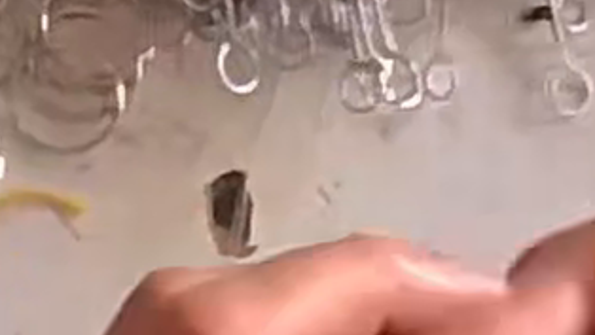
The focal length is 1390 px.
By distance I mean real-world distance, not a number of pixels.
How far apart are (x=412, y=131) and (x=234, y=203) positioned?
0.041 m

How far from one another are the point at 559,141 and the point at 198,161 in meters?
0.078

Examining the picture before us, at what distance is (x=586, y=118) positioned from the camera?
305 millimetres

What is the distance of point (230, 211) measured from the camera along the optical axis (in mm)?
299

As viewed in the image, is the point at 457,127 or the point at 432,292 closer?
the point at 432,292

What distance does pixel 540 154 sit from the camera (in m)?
0.305

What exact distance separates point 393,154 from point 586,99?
4.3cm

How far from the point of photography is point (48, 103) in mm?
292

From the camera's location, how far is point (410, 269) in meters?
0.203

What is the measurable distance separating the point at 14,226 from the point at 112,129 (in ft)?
0.097

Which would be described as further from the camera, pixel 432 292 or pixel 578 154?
pixel 578 154

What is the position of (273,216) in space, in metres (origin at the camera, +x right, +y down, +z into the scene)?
(-0.005, 0.011, 0.299)

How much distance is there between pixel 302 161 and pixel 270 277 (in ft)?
0.346

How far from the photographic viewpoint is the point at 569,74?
0.304 m

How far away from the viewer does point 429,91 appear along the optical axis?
0.987 feet

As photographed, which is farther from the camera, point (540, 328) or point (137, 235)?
point (137, 235)

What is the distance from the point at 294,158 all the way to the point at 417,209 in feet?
0.094

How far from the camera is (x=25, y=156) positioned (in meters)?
0.294

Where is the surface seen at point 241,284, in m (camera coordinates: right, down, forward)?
(-0.008, 0.016, 0.193)

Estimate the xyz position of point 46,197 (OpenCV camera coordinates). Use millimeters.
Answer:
(-54, 6, 294)

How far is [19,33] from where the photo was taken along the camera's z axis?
0.291 meters
